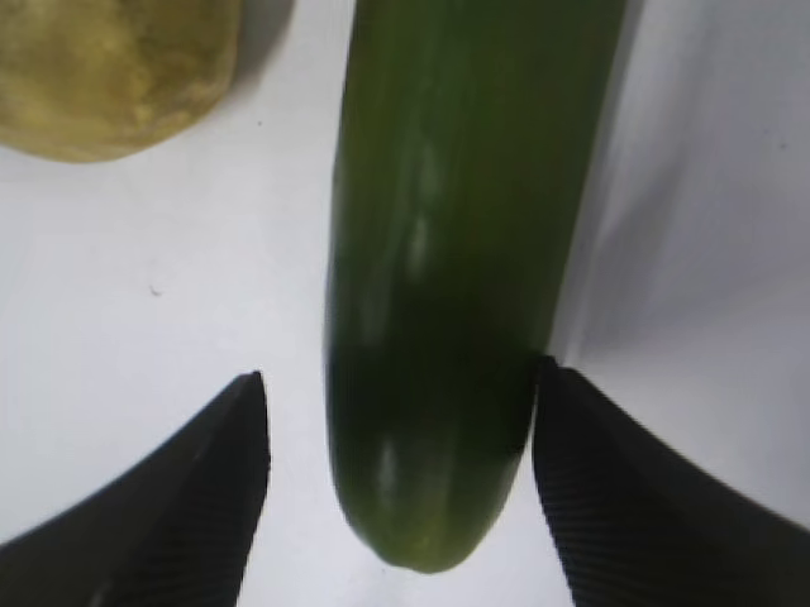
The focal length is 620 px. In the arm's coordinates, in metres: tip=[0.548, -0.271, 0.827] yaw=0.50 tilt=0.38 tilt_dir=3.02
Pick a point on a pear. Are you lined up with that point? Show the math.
Pear: pixel (115, 62)
Where the gripper would land: (401, 410)
Gap right in the image ≈ -0.052 m
Gap up in the image ≈ 0.066 m
Image right, in the arm's axes = (cos(yaw), sin(yaw)) = (cos(0.50), sin(0.50)) = (0.878, 0.479)
Image up, in the arm's axes = (-sin(yaw), cos(yaw)) = (-0.479, 0.878)
Move = gap right × image right + gap up × image up = -0.052 × (0.878, 0.479) + 0.066 × (-0.479, 0.878) = (-0.077, 0.033) m
Target = tip + move = (0.548, -0.271) + (-0.077, 0.033) = (0.471, -0.238) m
Distance to move = √((-0.077)² + 0.033²) = 0.084 m
Lined up (within 0.02 m)? 0.084 ≥ 0.02, so no
